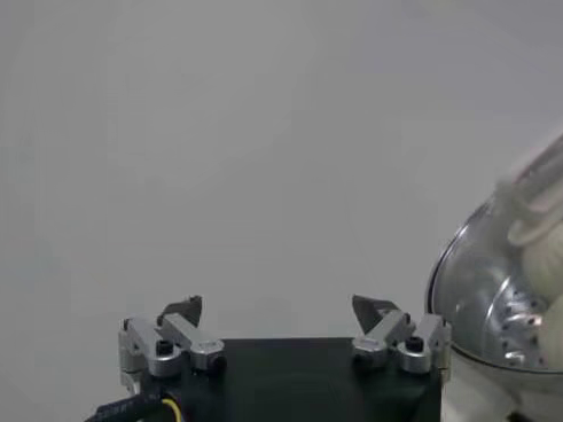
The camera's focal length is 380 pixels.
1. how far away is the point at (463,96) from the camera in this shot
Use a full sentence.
The point at (463,96) has a depth from the camera of 624 millimetres.
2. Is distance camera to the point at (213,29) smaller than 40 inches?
yes
